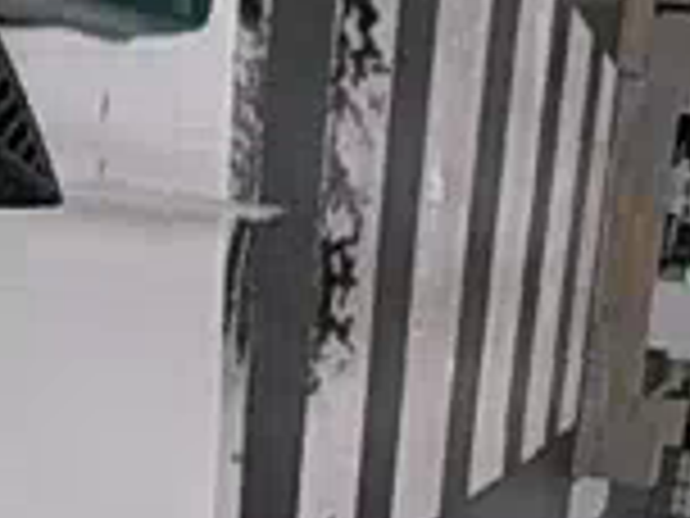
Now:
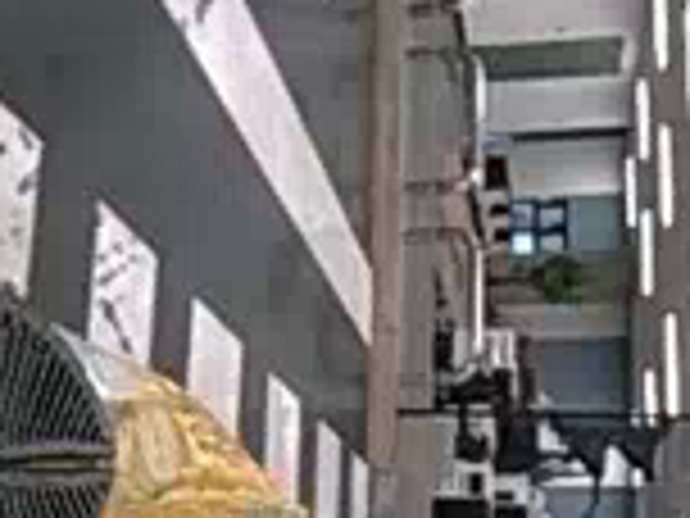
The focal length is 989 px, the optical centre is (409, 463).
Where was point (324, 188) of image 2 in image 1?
out of view
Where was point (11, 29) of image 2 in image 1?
out of view
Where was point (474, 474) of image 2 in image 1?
out of view
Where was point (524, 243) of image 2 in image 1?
out of view
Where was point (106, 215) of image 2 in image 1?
out of view
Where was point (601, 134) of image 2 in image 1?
out of view
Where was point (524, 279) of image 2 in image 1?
out of view
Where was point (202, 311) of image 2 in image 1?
out of view
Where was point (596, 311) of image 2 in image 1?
out of view
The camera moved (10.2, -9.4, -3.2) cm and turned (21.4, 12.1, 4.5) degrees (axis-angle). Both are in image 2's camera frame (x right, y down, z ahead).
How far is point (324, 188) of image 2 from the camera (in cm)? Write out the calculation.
In image 1: out of view, so can't triangulate
Depth ~ 539.2 cm
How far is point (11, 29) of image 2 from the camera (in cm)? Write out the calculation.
In image 1: out of view, so can't triangulate
Depth ~ 225.9 cm
